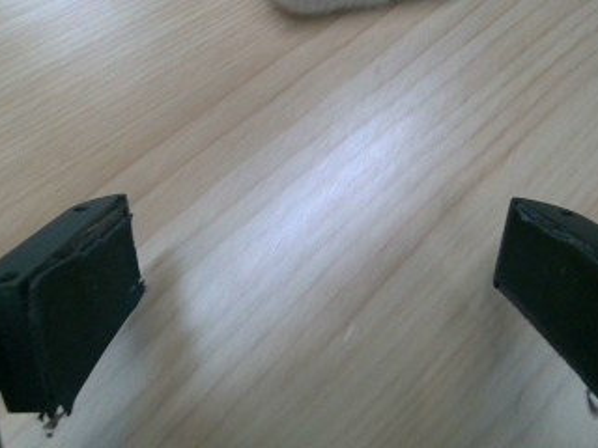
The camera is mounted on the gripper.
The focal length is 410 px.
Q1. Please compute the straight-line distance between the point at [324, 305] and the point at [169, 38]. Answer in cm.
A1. 10.5

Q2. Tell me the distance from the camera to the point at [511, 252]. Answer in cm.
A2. 9.1

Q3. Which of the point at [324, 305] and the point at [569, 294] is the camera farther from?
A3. point at [324, 305]

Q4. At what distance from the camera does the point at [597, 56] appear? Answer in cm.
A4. 14.1

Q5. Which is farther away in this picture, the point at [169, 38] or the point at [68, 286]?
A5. point at [169, 38]

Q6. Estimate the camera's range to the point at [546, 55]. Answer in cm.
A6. 14.1

